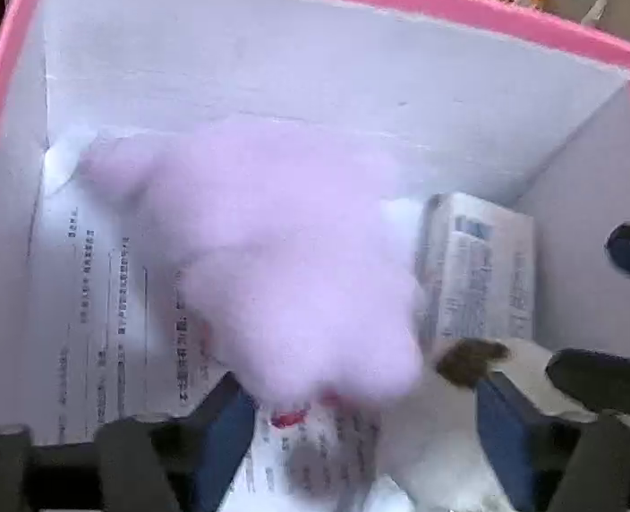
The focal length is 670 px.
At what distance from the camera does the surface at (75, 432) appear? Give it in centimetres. About 19.7 cm from the camera.
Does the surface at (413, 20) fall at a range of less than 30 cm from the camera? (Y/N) Y
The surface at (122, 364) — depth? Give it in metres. Estimated at 0.214 m.
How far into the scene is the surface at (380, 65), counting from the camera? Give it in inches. The surface at (380, 65) sits about 8.1 in away.
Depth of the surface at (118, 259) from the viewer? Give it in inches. Looks like 9.0 in.
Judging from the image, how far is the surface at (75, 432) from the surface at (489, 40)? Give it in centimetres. I get 18.0 cm.
